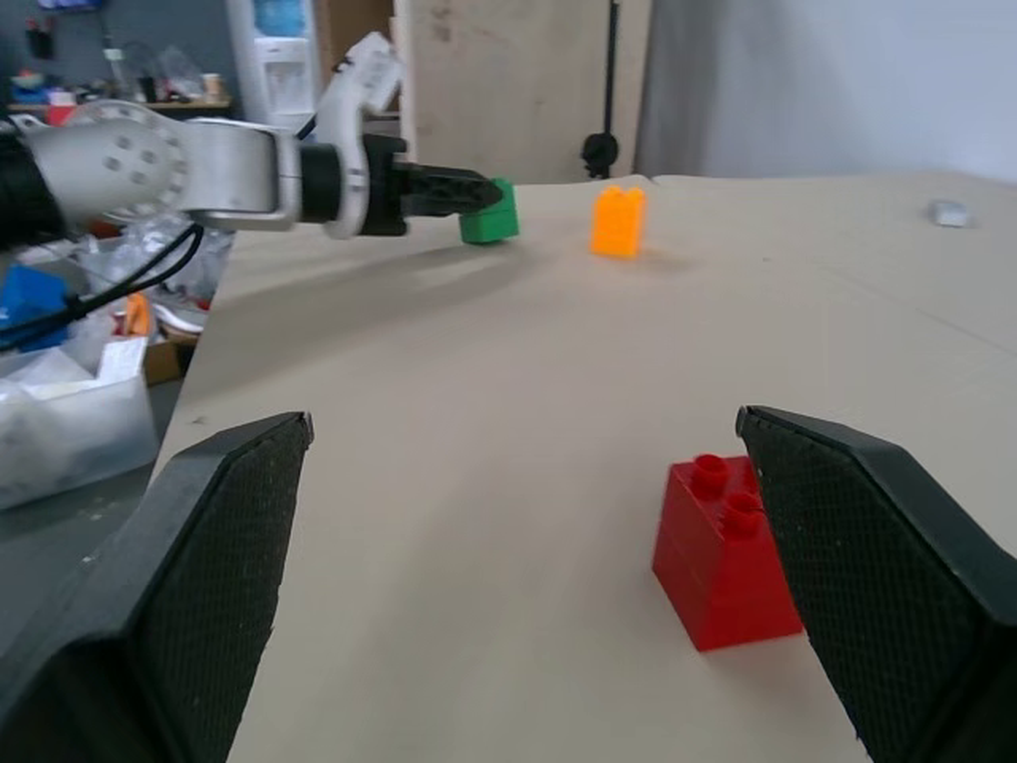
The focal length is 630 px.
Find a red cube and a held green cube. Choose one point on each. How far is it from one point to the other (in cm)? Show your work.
Red cube: pixel (730, 549), depth ~ 14.3 cm
Held green cube: pixel (490, 216), depth ~ 44.2 cm
Gap across the image ~ 16.3 cm
Depth gap = 44.2 - 14.3 = 29.9 cm
Total distance = sqrt(gap across the image**2 + depth gap**2) = sqrt(16.3**2 + 29.9**2) = 34.1 cm
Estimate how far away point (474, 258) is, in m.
0.441
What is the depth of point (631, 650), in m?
0.164
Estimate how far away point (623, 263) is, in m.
0.435
